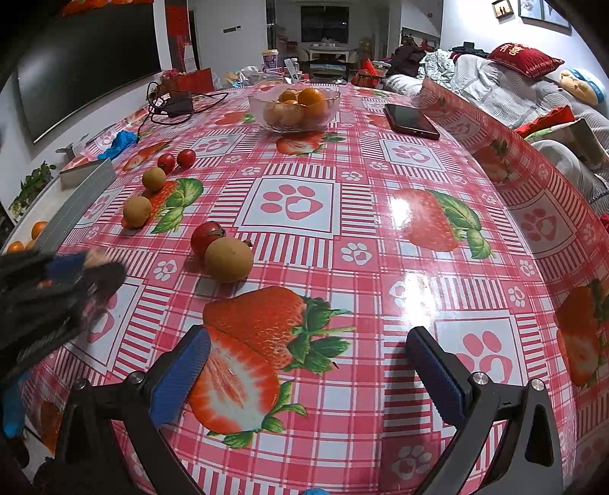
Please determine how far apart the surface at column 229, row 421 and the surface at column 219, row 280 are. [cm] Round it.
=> 7 centimetres
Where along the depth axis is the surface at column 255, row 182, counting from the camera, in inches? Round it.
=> 8 inches
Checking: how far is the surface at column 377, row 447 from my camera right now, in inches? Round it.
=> 3 inches
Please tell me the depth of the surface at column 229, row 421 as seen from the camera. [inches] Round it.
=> 3 inches
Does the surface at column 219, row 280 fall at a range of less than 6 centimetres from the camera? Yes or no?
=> no
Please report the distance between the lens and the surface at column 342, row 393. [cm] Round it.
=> 10 centimetres
